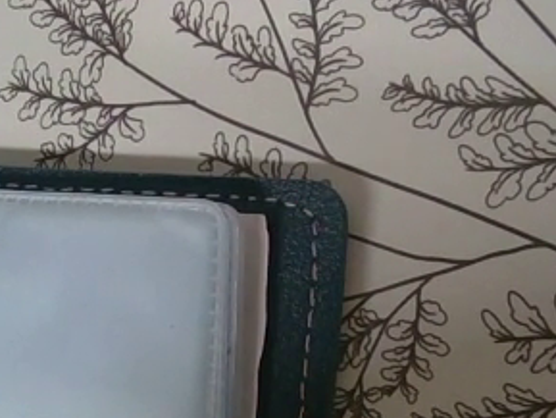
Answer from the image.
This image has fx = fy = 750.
> I'm wondering how far point (104, 413) is from point (181, 10). Use cm.
5.5 cm.
> For this image, determine the depth of point (226, 70). Use cm.
10.2 cm.
> depth of point (522, 172)
Use cm.
9.1 cm.
> What is the Euclidean distance between point (226, 70) and point (6, 280), in cm?
4.1 cm.
> Where along the depth axis is point (6, 280), counting from the camera, in cm?
9.7 cm.
> What distance is point (456, 268) from the camera at, in cm?
9.2 cm.
